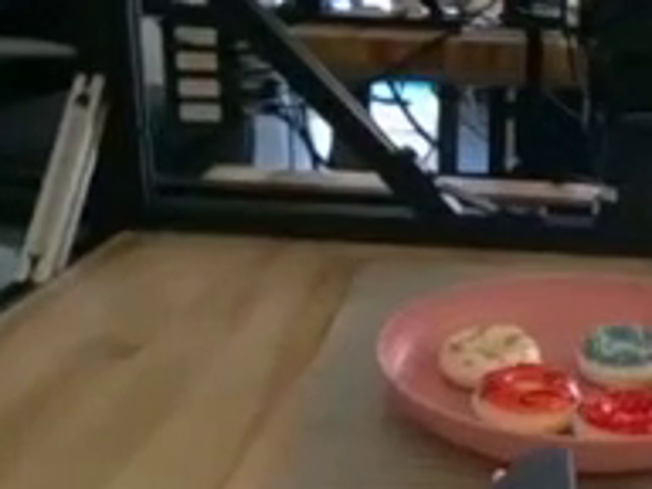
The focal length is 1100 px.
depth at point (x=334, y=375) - 562 millimeters
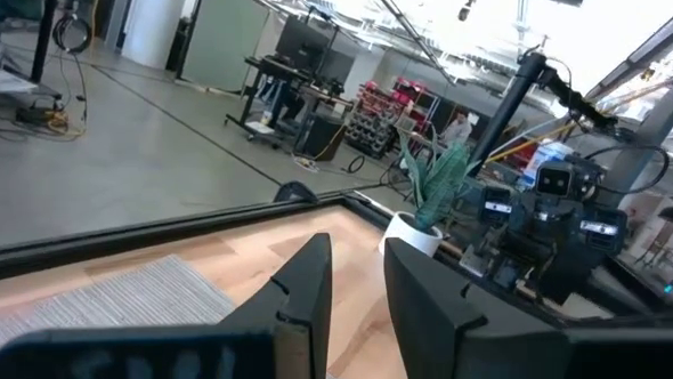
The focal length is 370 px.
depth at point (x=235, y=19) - 4713 millimeters
